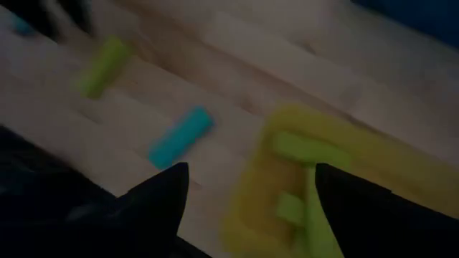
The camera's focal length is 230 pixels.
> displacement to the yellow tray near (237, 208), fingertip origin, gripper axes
Left by 0.5 centimetres, then down by 10.3 centimetres, then forward by 10.0 centimetres
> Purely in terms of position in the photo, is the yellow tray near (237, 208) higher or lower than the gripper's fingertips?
Lower
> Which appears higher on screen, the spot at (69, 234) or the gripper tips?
The gripper tips
